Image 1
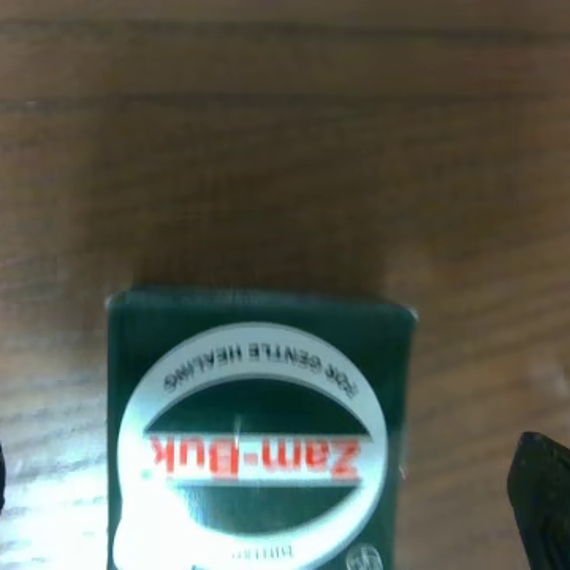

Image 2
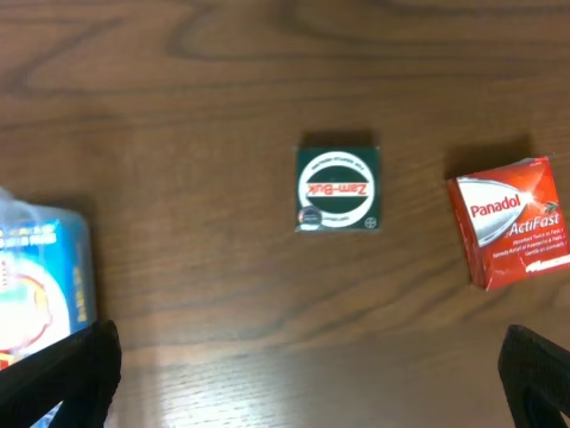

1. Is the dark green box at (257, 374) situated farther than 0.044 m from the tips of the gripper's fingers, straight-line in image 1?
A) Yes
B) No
B
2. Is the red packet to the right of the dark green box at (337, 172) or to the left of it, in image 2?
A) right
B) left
A
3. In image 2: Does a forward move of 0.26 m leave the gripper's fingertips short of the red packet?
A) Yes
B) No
B
